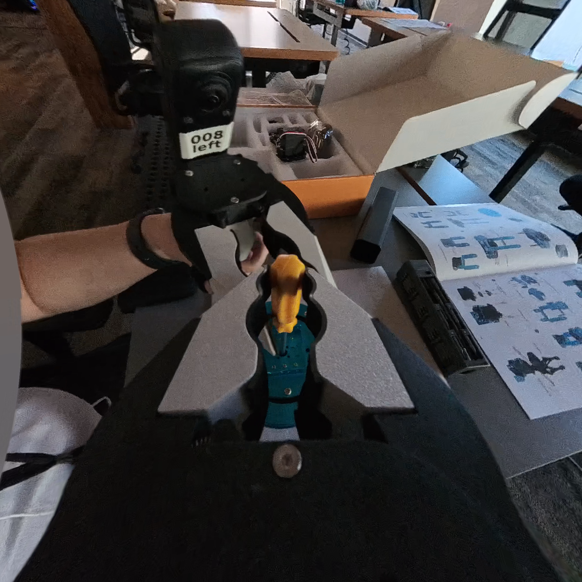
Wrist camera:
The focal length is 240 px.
Looking at this photo, what's the depth of pixel x=81, y=105 (inches)? Return JSON.

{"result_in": 94.3}

Do you think pixel x=28, y=46 or pixel x=300, y=65 is closer to the camera? Return JSON.

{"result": "pixel x=300, y=65"}

Estimate the distance that separates pixel x=169, y=118 and pixel x=172, y=392. Answer in inches. Return JSON.

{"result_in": 6.7}

